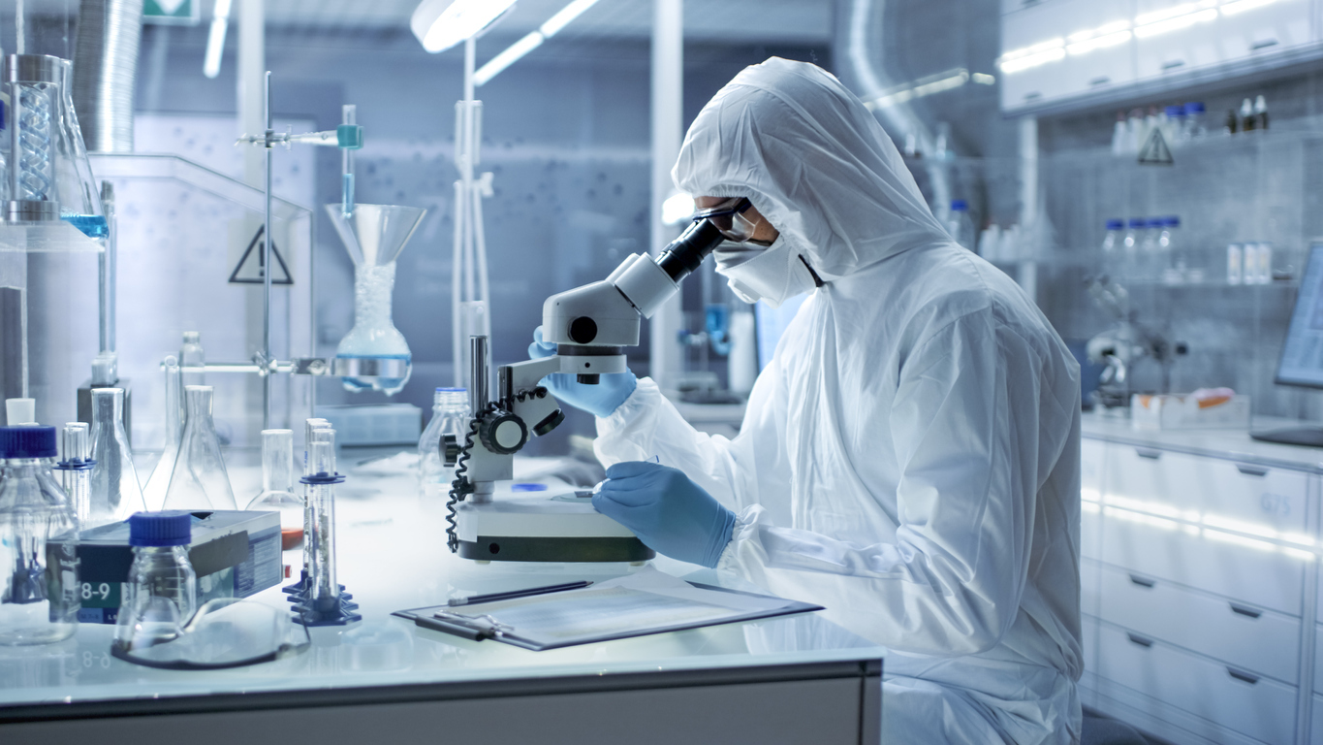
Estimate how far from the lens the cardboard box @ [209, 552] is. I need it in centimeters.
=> 105.1
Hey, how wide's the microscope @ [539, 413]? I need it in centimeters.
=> 20.8
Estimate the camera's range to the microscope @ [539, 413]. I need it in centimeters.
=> 122.8
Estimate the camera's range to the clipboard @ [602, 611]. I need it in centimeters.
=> 107.8
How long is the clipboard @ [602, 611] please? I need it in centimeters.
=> 30.7
